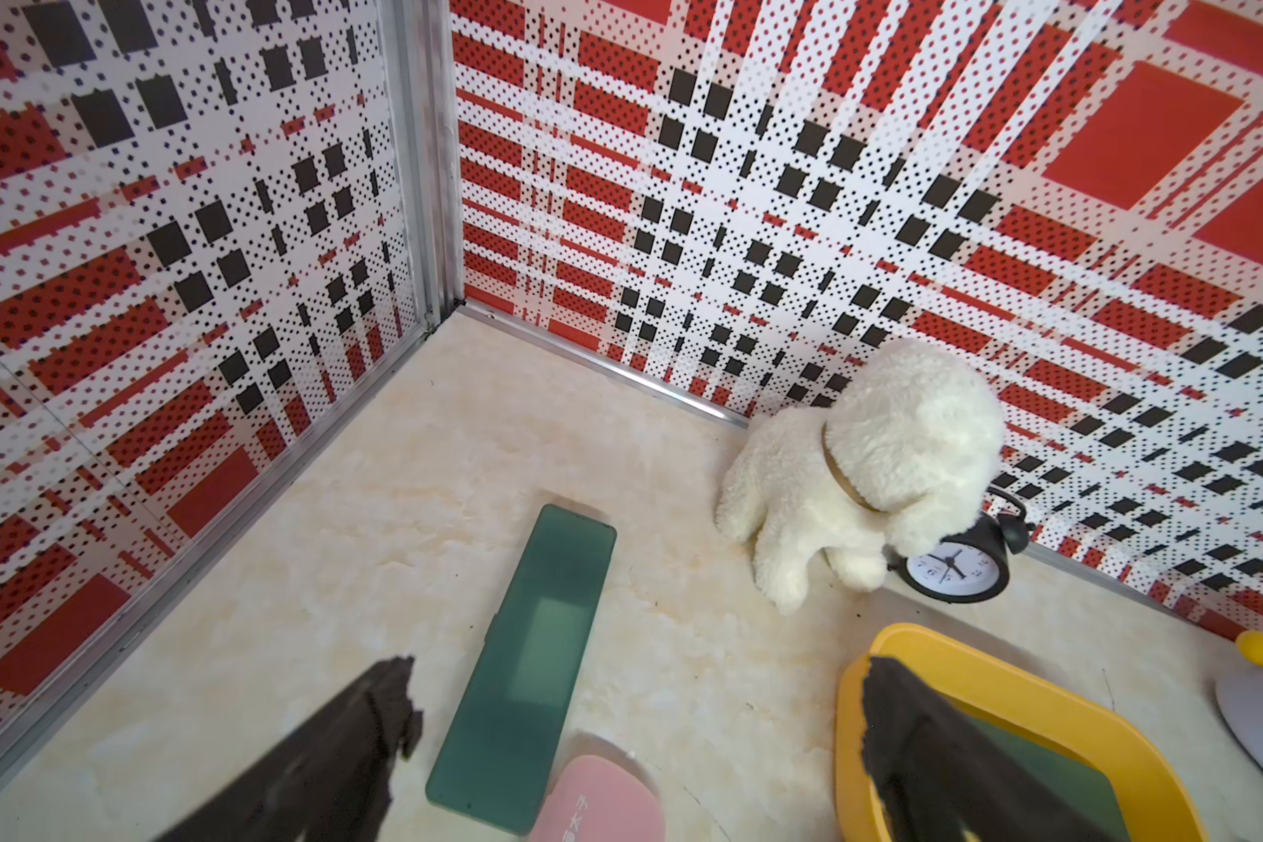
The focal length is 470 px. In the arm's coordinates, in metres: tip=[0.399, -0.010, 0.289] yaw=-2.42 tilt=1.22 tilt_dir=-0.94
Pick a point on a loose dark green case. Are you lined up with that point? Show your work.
Loose dark green case: at (528, 656)
Going straight down, the gripper lands at: (525, 810)
Error right in the image ≈ -0.010 m
Error up in the image ≈ 0.079 m
Image right, in the arm's axes = (cos(yaw), sin(yaw)) = (cos(-2.42), sin(-2.42)) = (-0.751, -0.661)
Image up, in the arm's axes = (-sin(yaw), cos(yaw)) = (0.661, -0.751)
Move = error right × image right + error up × image up = -0.010 × (-0.751, -0.661) + 0.079 × (0.661, -0.751) = (0.060, -0.053) m
Goal = tip + move = (0.399, -0.010) + (0.060, -0.053) = (0.459, -0.063) m
Length of the move = √(0.060² + (-0.053)²) = 0.080 m
Lined up (within 0.02 m)? 0.080 ≥ 0.02, so no
